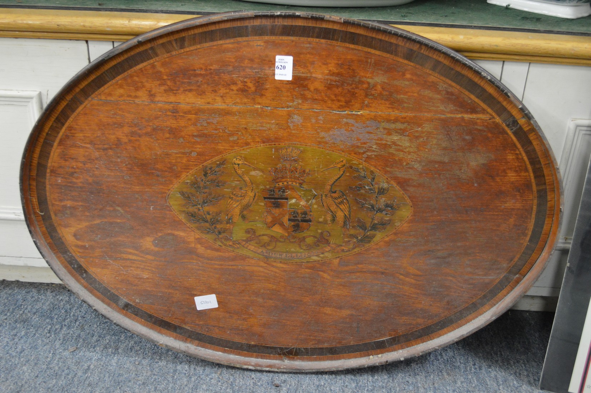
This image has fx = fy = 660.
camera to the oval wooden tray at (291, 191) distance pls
It's about 909 mm away.
